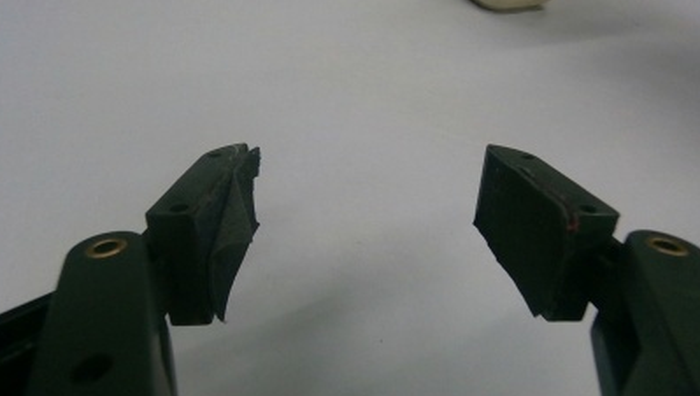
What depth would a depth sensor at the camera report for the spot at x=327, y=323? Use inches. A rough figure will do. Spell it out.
five inches
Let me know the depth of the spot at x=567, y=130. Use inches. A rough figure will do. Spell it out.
nine inches
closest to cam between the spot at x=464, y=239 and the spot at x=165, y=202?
the spot at x=165, y=202
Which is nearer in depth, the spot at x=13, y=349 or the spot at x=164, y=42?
the spot at x=13, y=349
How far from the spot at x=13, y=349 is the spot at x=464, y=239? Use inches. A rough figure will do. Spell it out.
five inches
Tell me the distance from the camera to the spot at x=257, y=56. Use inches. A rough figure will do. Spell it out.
nine inches
